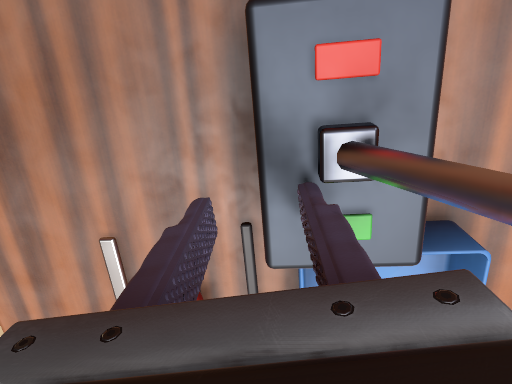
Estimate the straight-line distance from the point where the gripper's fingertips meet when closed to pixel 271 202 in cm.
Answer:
1.1

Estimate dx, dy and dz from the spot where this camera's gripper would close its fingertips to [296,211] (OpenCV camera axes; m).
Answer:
(0.024, 0.002, 0.006)

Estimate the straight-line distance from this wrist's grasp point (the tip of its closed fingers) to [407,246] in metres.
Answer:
0.096

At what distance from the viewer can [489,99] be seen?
0.736 feet

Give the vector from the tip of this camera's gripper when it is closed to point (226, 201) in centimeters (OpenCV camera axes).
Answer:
(-2.5, -0.2, 8.4)

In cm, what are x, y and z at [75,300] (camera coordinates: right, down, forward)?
(-18.5, 11.1, 32.2)

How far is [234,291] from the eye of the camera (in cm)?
30.2

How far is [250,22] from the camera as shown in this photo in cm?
15.8

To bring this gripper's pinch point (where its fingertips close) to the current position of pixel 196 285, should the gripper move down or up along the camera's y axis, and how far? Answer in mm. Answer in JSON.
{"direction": "down", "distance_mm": 30}

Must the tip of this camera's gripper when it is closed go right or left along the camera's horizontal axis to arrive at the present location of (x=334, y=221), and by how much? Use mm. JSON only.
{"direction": "right", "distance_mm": 31}

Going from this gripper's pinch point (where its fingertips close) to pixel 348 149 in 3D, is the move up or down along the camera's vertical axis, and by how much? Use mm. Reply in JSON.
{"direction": "up", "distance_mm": 31}

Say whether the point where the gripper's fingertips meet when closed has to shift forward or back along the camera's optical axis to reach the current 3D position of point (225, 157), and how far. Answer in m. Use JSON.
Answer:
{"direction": "forward", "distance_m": 0.070}

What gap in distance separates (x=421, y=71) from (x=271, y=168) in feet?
0.300

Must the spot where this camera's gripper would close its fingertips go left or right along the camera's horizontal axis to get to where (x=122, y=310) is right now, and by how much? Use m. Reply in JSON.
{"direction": "left", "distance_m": 0.033}

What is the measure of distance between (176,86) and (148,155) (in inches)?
2.41

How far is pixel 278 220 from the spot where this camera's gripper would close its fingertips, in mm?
18

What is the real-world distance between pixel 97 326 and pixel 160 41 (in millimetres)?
212

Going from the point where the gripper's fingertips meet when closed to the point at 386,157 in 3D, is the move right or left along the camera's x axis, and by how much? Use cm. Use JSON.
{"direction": "right", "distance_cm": 5.6}

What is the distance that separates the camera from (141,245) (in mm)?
292

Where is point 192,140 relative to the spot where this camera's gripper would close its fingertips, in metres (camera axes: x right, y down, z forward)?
(-0.051, -0.052, 0.067)
